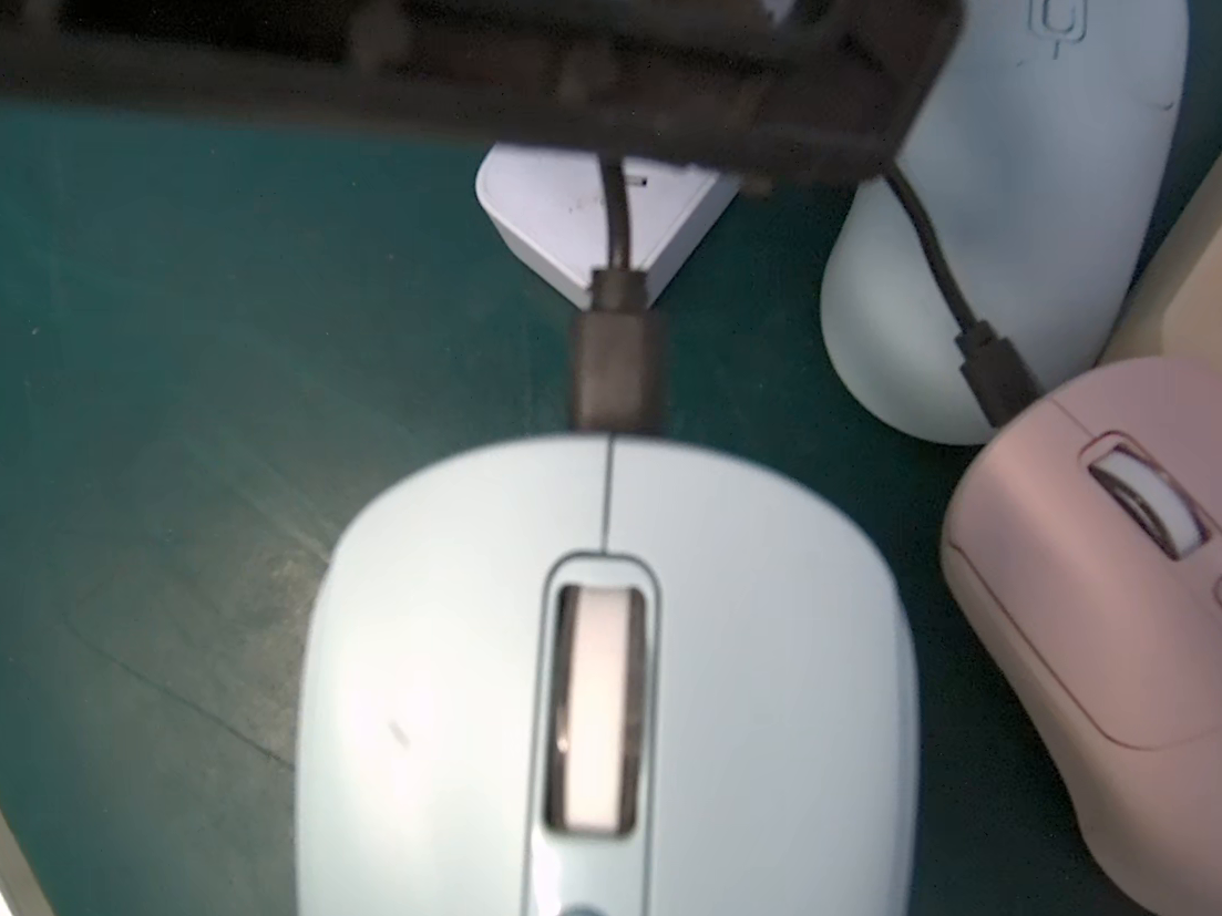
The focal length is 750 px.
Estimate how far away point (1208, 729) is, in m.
0.126
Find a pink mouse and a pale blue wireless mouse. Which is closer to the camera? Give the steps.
Pink mouse: at (1180, 657), depth ≈ 12.8 cm
Pale blue wireless mouse: at (605, 713), depth ≈ 6.7 cm
Depths: 6.7 < 12.8
Answer: pale blue wireless mouse
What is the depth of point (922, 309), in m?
0.151
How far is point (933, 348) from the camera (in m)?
0.151
